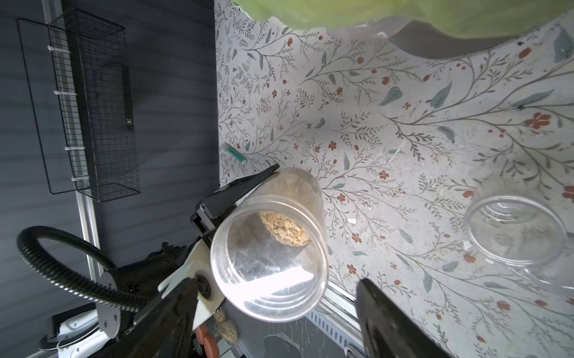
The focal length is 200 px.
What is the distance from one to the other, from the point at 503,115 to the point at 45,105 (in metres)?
0.823

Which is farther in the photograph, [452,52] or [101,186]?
[101,186]

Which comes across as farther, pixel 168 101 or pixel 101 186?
pixel 168 101

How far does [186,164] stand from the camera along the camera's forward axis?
709 mm

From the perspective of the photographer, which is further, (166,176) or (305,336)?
(166,176)

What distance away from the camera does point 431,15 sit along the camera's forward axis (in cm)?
8.3

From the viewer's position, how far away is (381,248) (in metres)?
0.346

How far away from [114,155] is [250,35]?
0.472 metres

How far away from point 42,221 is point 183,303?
2.205ft

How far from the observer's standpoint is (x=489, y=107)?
0.770ft

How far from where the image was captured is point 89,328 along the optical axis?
0.983ft

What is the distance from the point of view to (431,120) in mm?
275

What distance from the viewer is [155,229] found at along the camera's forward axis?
67.8 cm

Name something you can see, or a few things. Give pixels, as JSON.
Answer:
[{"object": "oatmeal", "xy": [284, 229]}]

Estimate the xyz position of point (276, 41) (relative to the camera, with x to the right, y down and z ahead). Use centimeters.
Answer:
(-0.4, -28.7, 46.1)

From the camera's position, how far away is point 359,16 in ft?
0.335

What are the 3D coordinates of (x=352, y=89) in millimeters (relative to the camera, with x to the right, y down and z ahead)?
(129, -141, 349)

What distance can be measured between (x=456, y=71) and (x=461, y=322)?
31.4 centimetres
